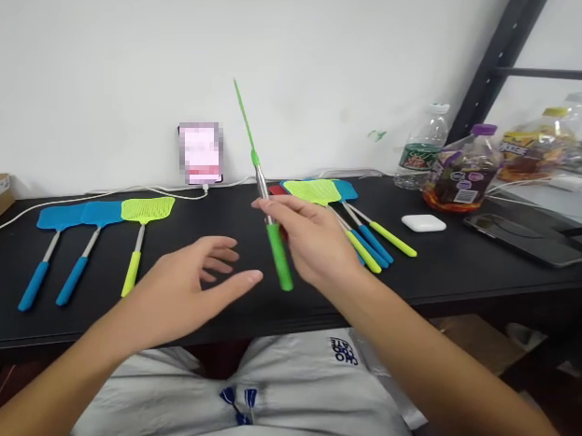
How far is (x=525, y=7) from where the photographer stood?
52.6 cm

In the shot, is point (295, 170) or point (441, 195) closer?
point (441, 195)

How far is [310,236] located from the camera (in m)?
0.292

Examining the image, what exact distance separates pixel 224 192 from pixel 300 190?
16.5 cm

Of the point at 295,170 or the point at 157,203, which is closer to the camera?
the point at 157,203

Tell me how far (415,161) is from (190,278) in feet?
1.866

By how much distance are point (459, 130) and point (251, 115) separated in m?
0.467

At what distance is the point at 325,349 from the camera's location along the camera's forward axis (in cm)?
51.7

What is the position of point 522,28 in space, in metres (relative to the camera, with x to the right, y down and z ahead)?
(0.401, -0.443, 0.552)

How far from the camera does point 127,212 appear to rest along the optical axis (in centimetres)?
52.4

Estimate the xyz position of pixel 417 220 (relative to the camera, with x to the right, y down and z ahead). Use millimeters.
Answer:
(204, -1, 563)

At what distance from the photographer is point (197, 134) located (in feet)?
1.724

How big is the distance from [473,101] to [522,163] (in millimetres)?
206

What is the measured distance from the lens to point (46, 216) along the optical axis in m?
0.491

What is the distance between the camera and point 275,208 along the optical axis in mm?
309

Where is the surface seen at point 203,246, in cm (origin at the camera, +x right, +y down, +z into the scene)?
(-8.2, 3.4, 27.6)

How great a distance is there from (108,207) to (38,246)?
0.490 ft

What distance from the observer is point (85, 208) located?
0.524m

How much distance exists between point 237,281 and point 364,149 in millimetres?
577

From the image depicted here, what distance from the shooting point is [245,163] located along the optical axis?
661 millimetres
